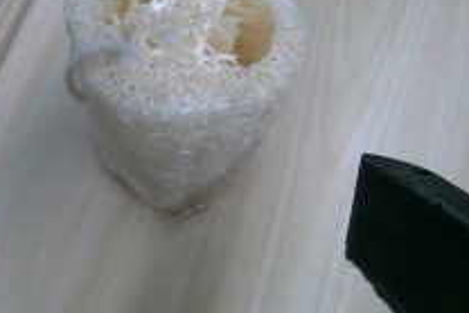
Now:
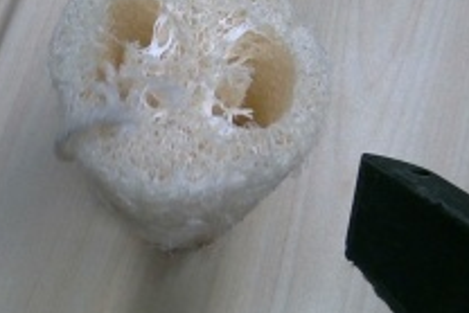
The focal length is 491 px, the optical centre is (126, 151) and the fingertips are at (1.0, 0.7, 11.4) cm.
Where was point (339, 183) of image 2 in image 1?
[324, 161]
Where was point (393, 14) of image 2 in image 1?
[377, 12]
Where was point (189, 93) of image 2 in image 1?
[183, 37]
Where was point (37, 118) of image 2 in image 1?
[49, 93]
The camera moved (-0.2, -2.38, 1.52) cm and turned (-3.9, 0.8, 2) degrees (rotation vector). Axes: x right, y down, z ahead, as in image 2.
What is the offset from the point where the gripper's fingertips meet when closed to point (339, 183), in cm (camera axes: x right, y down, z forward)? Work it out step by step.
Same point in image 1: (324, 161)
Lens distortion: small
Corrected for the turn = (324, 161) rotated by (3.9, -0.8, -2) degrees = (316, 121)
Parallax in y = 121 - 183 = -62 px
Pixels from centre = 121 - 151 = -30 px
Depth = (focal length * move down - pixels from centre * move ahead) / parallax = (491 * (-2.38) - (-30) * 1.52) / (-62) = (-1168.58 - (-45.6)) / (-62) = -1122.98 / (-62) = 18.1 cm
Right of the camera = (x - centre x) * depth / focal length = (339 - 126) * 18.1 / 491 = 7.9 cm
Down from the camera = (y - centre y) * depth / focal length = (183 - 151) * 18.1 / 491 = 1.2 cm
From the fingertips = (right, down, depth) - fingertips = (7.9, 1.2, 18.1) - (1.0, 0.7, 11.4) = (6.9, 0.5, 6.7) cm
Between the fingers? no
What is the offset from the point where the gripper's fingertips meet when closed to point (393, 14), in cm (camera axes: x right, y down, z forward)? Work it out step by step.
Same point in image 1: (377, 12)
Lens distortion: small
Corrected for the turn = (377, 12) rotated by (3.9, -0.8, -2) degrees = (368, -33)
Parallax in y = -33 - 14 = -47 px
Pixels from centre = -33 - 151 = -184 px
Depth = (focal length * move down - pixels from centre * move ahead) / parallax = (491 * (-2.38) - (-184) * 1.52) / (-47) = (-1168.58 - (-279.68)) / (-47) = -888.9 / (-47) = 18.9 cm
Right of the camera = (x - centre x) * depth / focal length = (393 - 126) * 18.9 / 491 = 10.3 cm
Down from the camera = (y - centre y) * depth / focal length = (14 - 151) * 18.9 / 491 = -5.3 cm
From the fingertips = (right, down, depth) - fingertips = (10.3, -5.3, 18.9) - (1.0, 0.7, 11.4) = (9.3, -6.0, 7.5) cm
Between the fingers? no
